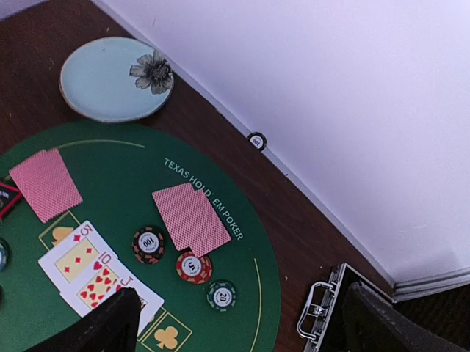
Which item is closer to the fingertips of the robot's gripper, the pale plate at pixel x=98, y=88 or the poker chip at pixel x=147, y=243? Format: JSON
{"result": "poker chip"}
Gripper stays still; the face-up card at pixel x=82, y=247 moves. Left or right in the image to align? Format: JSON
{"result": "right"}
For the pale plate at pixel x=98, y=88 to reach the face-up card at pixel x=82, y=247, which vertical direction in the image does it need to move? Format: JSON
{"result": "down"}
